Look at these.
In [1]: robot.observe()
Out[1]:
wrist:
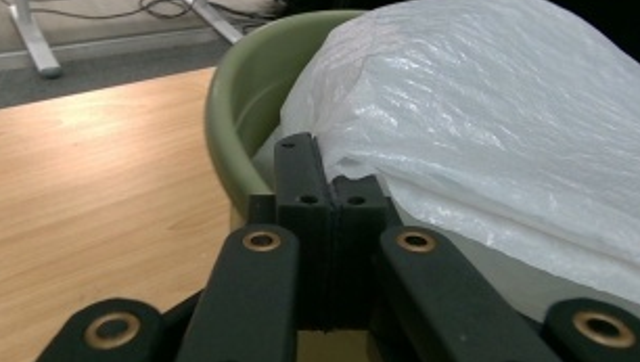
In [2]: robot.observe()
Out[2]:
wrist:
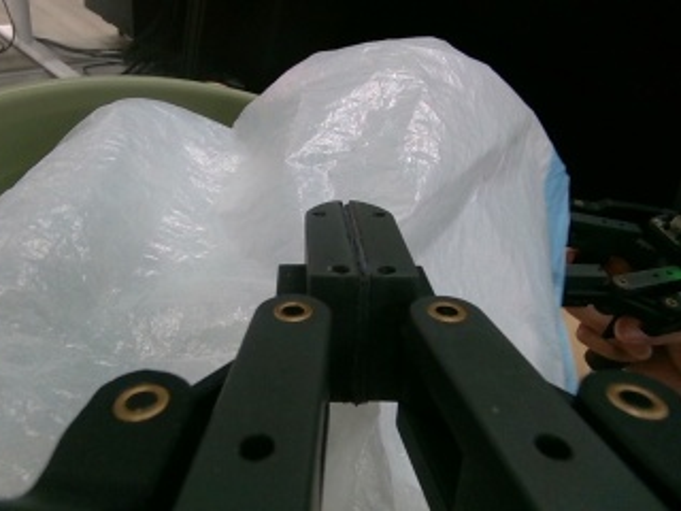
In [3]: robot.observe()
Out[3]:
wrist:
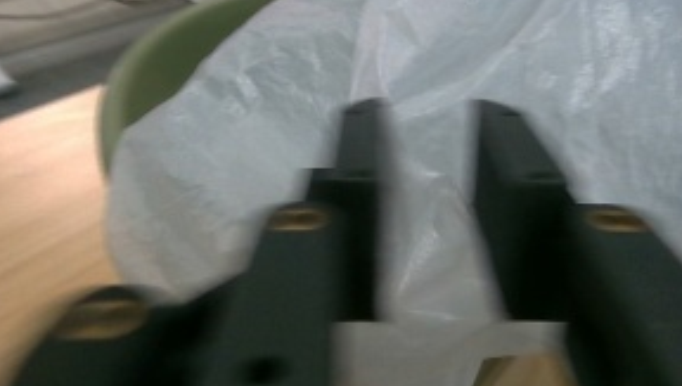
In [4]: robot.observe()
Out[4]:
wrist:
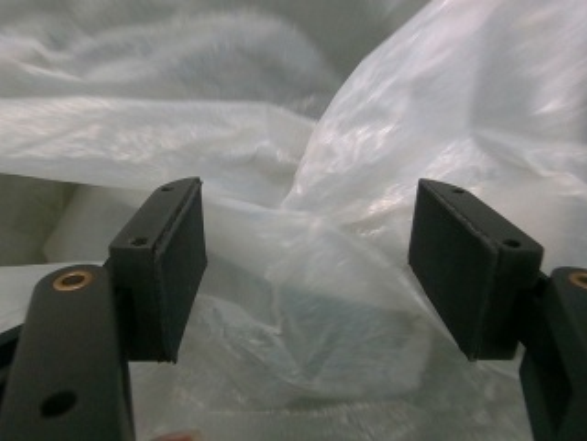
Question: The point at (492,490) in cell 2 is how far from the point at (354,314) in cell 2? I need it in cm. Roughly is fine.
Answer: 4 cm

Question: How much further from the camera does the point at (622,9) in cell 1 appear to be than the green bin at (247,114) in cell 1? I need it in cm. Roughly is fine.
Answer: 75 cm

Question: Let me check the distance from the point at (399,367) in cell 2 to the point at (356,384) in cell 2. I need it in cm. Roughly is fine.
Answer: 1 cm

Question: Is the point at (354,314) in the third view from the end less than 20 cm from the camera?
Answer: Yes

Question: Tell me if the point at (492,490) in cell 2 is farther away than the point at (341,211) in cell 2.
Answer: No

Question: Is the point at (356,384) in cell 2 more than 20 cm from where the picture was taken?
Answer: No

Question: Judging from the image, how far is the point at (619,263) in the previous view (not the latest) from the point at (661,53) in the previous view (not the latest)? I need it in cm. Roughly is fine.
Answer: 11 cm

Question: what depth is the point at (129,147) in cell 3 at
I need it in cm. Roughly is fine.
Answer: 16 cm

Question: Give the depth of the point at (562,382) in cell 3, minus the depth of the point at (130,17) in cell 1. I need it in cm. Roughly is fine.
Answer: -157 cm

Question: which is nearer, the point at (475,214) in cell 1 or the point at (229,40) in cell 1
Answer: The point at (475,214) in cell 1

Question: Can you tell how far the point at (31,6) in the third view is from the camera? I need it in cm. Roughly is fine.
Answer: 190 cm

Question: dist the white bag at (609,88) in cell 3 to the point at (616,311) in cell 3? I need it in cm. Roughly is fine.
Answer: 10 cm

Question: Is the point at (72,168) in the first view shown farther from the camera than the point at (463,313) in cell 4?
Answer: Yes

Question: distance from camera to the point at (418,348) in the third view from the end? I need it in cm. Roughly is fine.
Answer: 7 cm

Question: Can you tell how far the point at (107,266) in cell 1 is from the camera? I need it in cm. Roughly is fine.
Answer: 32 cm

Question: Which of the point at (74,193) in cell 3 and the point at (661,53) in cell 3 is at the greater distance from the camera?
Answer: The point at (74,193) in cell 3

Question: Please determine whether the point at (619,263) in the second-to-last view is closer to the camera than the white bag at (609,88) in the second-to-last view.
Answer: Yes

